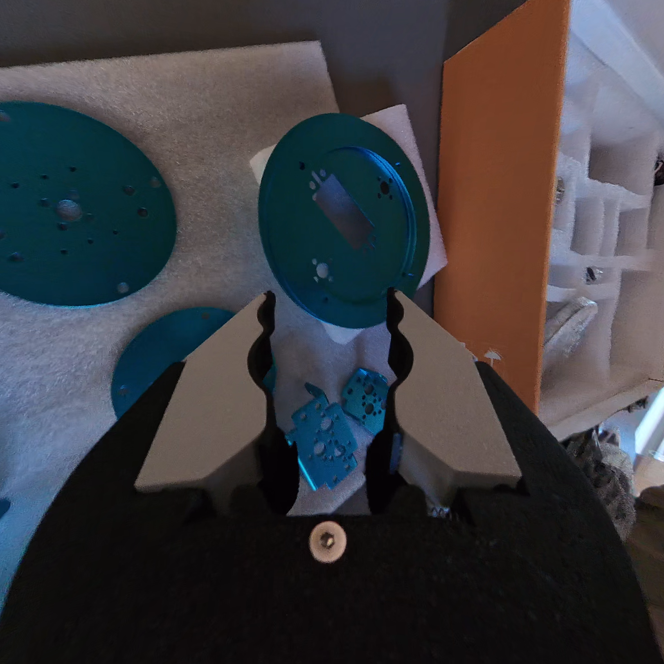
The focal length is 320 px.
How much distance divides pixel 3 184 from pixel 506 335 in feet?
0.870

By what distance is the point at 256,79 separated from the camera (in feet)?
0.534

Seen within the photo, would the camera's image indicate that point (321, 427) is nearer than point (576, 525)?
No

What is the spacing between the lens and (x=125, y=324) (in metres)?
0.148

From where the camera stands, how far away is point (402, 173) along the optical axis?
0.196m

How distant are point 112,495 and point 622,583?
0.088m

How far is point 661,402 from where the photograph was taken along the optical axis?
2.337 m

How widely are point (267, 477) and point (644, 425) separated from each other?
3172 mm

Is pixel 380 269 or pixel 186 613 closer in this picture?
pixel 186 613

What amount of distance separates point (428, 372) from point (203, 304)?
12.4 centimetres

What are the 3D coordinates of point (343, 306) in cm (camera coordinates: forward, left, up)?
(18.6, -0.7, 1.6)

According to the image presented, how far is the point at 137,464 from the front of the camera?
0.217 ft

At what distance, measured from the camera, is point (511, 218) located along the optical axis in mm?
200

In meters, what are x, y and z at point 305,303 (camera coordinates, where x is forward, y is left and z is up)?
(0.171, 0.014, 0.016)

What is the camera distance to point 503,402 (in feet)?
0.261

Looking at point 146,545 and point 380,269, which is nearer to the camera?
point 146,545

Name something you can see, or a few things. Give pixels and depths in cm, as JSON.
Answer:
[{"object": "white foam sheet", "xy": [203, 81], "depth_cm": 15.0}, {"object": "grey tabletop", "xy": [122, 8], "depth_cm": 13.2}]

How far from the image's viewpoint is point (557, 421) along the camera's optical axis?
258 millimetres
